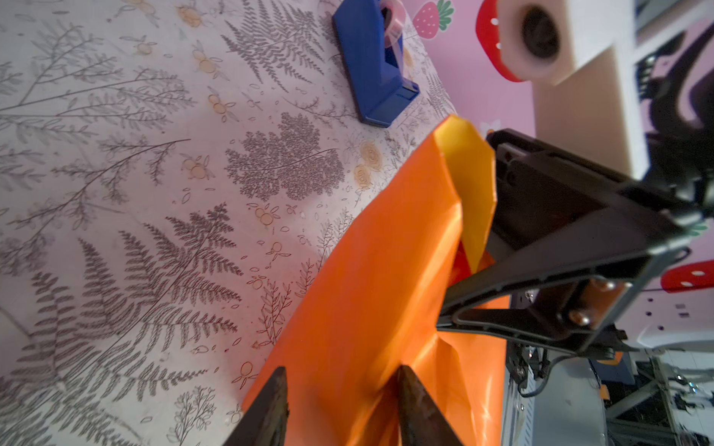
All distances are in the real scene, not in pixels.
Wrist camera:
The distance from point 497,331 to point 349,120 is 0.266 m.
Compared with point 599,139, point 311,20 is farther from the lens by 0.211 m.
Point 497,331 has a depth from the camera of 0.130 m.
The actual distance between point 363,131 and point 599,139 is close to 0.251 m.
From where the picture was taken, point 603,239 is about 0.098 m away.
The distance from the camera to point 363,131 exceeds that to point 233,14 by 0.088 m.
